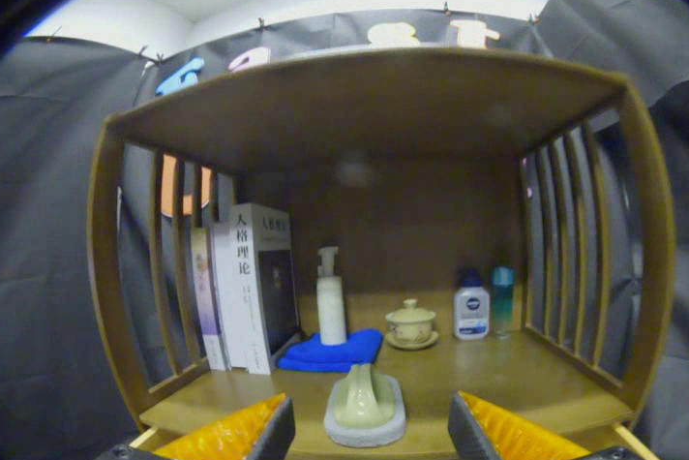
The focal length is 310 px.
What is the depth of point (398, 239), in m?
0.547
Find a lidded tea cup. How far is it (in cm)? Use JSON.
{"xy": [412, 323], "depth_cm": 47.6}
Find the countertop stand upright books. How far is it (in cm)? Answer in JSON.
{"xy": [246, 297], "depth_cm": 40.2}
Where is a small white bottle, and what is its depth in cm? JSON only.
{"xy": [471, 308], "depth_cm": 50.7}
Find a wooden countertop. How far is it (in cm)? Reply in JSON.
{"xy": [517, 380], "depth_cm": 33.6}
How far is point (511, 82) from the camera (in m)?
0.230
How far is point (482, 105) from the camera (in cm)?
29.1
